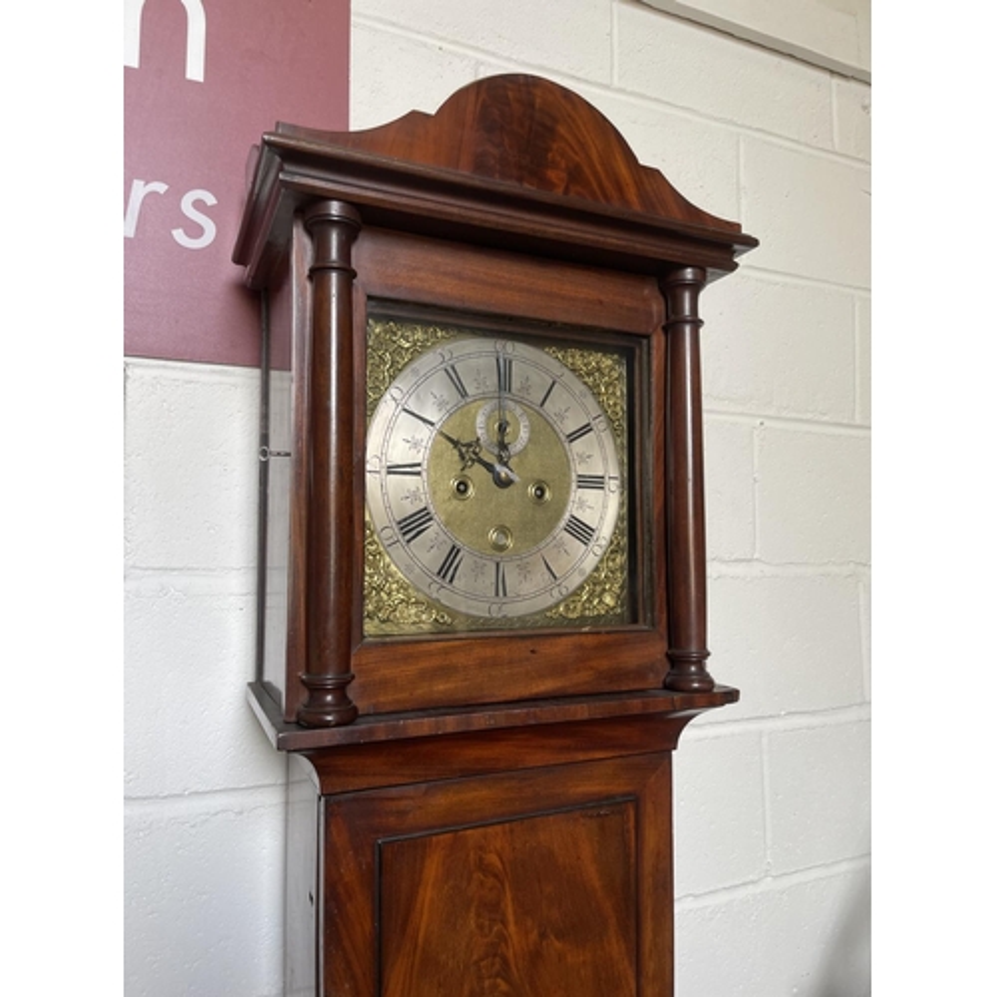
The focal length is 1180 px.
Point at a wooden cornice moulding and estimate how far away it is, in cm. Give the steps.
Pixel: (489, 182)
Opposite edges: (258, 166), (756, 242)
Size in pixels = sqrt((756 - 258)^2 + (242 - 166)^2) = 504 px
Real size: about 50.5 cm
Depth = focal length * real size / size in pixels = 1180 * 50.5 / 504 = 118.2 cm
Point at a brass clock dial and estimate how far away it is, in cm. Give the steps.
Pixel: (491, 483)
Opposite edges: (483, 335), (499, 623)
Size in pixels = sqrt((499 - 483)^2 + (623 - 335)^2) = 288 px
Real size: about 29.2 cm
Depth = focal length * real size / size in pixels = 1180 * 29.2 / 288 = 119.6 cm
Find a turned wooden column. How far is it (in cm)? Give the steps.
Pixel: (330, 469)
Opposite edges: (330, 724), (333, 202)
Size in pixels = sqrt((333 - 330)^2 + (724 - 202)^2) = 522 px
Real size: about 48.1 cm
Depth = focal length * real size / size in pixels = 1180 * 48.1 / 522 = 108.7 cm
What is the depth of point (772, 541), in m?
1.73
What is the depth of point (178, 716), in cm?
133.2
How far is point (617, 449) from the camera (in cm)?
127.3
